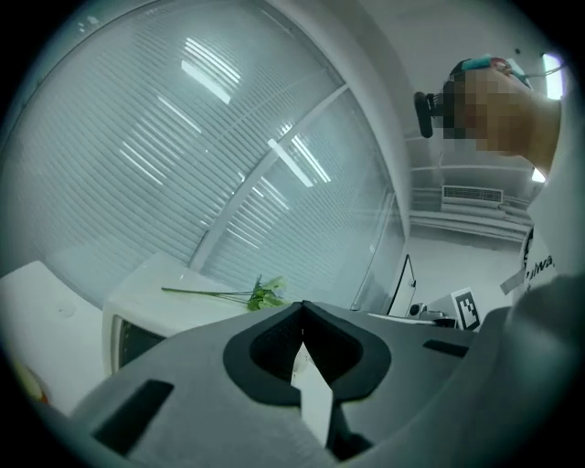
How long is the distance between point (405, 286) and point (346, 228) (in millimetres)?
896

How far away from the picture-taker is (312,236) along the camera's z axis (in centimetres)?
65.1

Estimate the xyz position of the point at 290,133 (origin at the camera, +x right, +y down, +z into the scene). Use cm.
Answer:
(-2.1, -40.6, 48.7)

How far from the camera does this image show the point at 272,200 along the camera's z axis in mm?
506

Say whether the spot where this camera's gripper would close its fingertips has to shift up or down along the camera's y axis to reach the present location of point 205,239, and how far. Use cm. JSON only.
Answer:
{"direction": "up", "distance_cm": 3.8}

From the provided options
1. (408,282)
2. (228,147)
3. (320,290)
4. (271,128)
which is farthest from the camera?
(408,282)

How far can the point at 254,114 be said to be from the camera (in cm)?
39.4

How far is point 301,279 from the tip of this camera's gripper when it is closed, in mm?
564

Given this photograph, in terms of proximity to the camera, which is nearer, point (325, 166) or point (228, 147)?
point (228, 147)

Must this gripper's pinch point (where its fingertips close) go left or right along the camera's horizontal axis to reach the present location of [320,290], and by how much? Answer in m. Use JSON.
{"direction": "right", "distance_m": 0.134}

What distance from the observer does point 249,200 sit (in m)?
0.454

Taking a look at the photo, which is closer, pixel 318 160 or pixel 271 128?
pixel 271 128

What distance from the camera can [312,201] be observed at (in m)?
0.623

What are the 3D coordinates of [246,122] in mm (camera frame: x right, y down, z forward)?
(-169, -384, 386)

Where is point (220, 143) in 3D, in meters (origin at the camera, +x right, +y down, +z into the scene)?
(-0.233, -0.285, 0.356)

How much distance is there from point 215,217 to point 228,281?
0.222 metres

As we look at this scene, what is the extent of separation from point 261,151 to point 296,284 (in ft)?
1.920

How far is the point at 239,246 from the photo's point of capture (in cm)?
45.6

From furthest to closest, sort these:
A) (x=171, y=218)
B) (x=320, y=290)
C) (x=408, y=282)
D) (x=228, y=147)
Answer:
(x=408, y=282) > (x=320, y=290) > (x=228, y=147) > (x=171, y=218)

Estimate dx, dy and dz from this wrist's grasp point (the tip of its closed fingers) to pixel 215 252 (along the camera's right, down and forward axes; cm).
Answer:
(-26.5, 0.7, 29.6)

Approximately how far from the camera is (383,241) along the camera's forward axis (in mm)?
1240

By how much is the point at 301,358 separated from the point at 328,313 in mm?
311

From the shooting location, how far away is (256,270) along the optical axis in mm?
505

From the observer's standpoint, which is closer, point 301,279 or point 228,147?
point 228,147

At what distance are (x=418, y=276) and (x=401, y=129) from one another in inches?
86.24

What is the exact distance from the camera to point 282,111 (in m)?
0.453

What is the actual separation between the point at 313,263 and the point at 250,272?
317 millimetres
